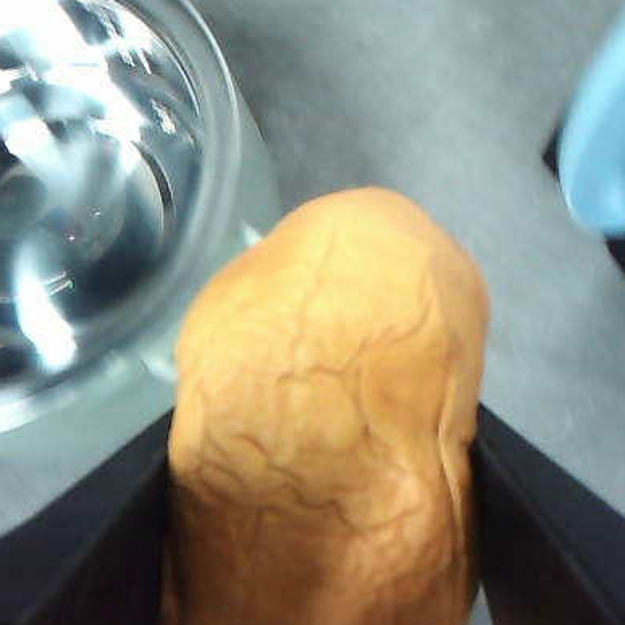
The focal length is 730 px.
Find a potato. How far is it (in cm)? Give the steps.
Pixel: (330, 349)
Edge pixels: (175, 411), (473, 426)
Apparent size = √((473 - 175)² + (426 - 411)²) = 298 px
Physical size ≈ 4.4 cm
Depth = focal length × physical size / apparent size = 730 × 4.4 / 298 = 10.8 cm
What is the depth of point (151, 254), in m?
0.399
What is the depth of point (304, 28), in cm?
47.8
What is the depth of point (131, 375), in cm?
29.7
